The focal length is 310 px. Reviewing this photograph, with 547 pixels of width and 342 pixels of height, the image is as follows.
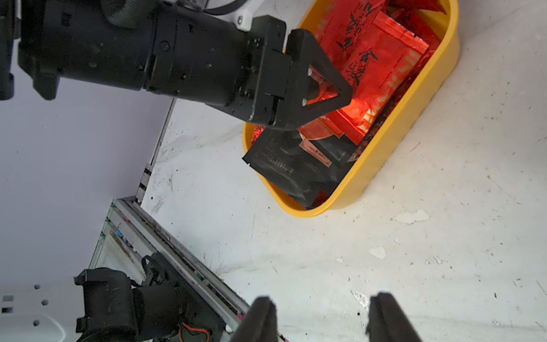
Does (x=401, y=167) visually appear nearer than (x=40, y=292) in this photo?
Yes

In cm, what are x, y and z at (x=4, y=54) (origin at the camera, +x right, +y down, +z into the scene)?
(-11.6, -4.9, 15.1)

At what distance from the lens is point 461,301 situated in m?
0.252

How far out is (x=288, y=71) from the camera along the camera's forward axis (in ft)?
0.673

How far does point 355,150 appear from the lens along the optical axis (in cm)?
29.0

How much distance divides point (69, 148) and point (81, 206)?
0.373 ft

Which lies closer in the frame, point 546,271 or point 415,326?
point 546,271

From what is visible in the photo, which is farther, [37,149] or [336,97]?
[37,149]

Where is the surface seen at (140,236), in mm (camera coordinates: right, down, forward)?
(-233, 106, 627)

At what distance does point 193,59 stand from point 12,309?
0.322 metres

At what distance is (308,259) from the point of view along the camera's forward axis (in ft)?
1.196

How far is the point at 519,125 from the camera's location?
0.765ft

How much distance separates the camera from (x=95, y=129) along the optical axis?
65.6 cm

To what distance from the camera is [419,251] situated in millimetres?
279

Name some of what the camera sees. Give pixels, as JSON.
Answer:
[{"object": "storage box", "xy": [412, 113]}]

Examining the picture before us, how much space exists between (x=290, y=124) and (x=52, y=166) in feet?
1.912

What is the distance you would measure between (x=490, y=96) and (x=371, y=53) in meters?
0.114

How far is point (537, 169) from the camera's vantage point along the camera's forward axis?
0.222 m
